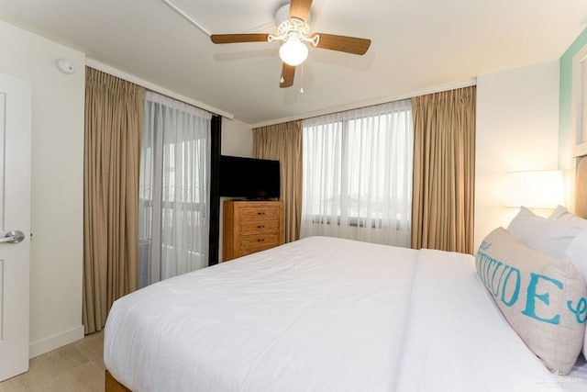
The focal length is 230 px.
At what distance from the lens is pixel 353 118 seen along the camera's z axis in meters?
3.18

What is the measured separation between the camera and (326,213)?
11.0 ft

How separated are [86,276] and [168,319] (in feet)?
6.03

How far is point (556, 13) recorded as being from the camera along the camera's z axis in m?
1.52

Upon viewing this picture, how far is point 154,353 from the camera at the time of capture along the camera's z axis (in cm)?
85

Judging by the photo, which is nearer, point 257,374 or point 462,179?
point 257,374

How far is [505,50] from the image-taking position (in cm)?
191

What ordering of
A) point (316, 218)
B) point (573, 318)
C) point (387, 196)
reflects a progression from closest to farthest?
point (573, 318), point (387, 196), point (316, 218)

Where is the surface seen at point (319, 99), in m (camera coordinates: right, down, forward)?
(0.33, -1.22, 2.98)

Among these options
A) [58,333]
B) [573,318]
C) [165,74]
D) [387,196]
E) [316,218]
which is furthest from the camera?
[316,218]

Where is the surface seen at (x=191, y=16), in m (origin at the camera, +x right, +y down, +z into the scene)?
(-0.69, -1.21, 1.59)

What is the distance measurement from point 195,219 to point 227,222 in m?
0.42

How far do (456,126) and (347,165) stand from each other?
1.27m

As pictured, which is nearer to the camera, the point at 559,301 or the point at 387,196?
the point at 559,301

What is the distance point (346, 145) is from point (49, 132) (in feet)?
9.82

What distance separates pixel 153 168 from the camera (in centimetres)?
268

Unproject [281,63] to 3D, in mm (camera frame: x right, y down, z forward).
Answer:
(-115, -1222, 2170)

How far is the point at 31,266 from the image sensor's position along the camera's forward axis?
70.5 inches

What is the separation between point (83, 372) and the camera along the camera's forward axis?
165 centimetres

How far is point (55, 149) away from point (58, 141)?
65mm

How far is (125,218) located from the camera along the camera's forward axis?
239 centimetres

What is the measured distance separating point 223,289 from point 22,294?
1600 mm

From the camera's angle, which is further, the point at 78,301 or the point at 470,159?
the point at 470,159
